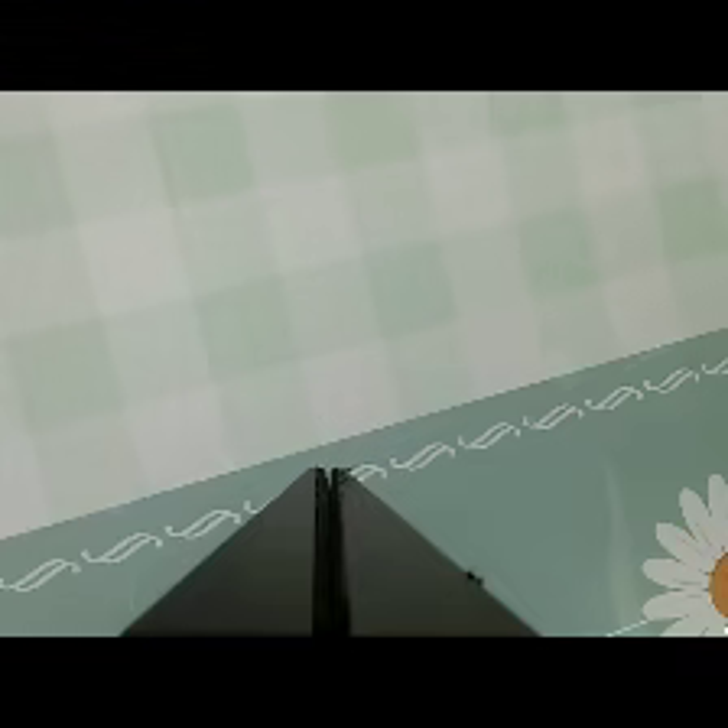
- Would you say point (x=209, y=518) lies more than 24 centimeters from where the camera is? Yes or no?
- yes
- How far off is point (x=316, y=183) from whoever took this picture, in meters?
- 0.347 meters
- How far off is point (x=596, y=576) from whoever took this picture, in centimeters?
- 38.5 centimeters
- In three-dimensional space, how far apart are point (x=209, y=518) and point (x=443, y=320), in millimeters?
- 139 millimeters
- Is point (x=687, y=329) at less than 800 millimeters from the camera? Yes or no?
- yes
